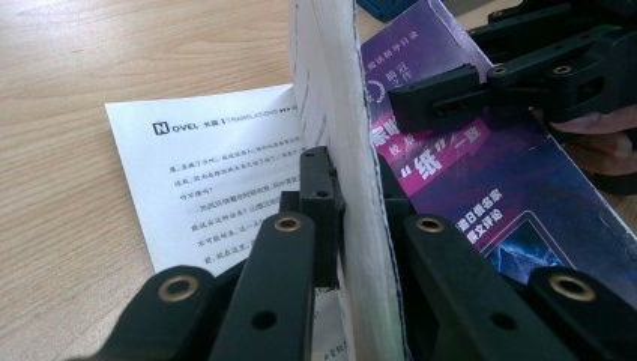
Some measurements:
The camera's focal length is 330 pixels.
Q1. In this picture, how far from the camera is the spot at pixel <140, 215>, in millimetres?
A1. 127 mm or so.

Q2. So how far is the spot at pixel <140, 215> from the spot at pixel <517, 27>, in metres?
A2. approx 0.200 m

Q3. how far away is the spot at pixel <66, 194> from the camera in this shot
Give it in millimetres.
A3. That's 124 mm.

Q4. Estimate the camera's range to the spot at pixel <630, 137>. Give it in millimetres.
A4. Around 161 mm.

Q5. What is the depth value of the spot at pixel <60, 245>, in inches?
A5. Around 4.5 in.

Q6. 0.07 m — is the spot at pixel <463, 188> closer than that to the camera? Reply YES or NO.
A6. NO.

